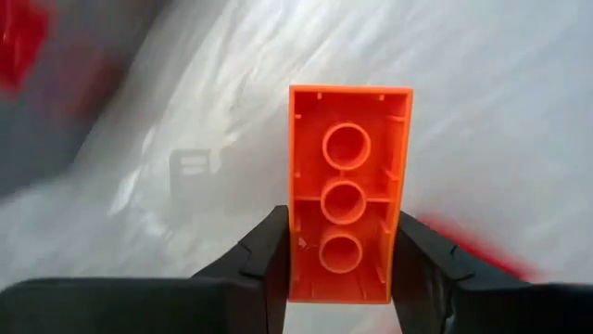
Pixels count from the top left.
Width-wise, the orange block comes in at 30 mm.
